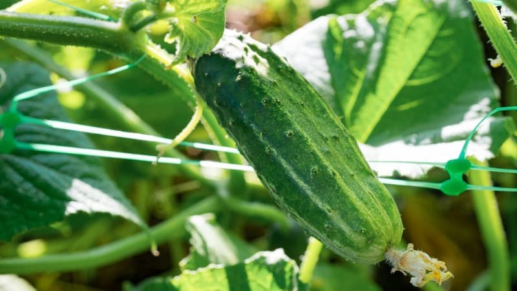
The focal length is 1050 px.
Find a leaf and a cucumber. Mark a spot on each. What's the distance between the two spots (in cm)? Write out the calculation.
Leaf: at (212, 244), depth ≈ 47.2 cm
Cucumber: at (299, 149), depth ≈ 36.3 cm
Gap in the image plane ≈ 5.6 cm
Depth gap = 47.2 - 36.3 = 10.9 cm
Straight-line distance = √(gap in the image plane² + depth gap²) = √(5.6² + 10.9²) = 12.3 cm
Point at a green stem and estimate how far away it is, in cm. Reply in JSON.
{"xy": [192, 94], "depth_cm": 44.0}
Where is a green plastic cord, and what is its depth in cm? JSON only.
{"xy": [126, 156], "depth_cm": 42.3}
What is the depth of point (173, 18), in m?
0.391
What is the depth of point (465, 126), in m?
0.442
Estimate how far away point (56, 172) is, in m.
0.459
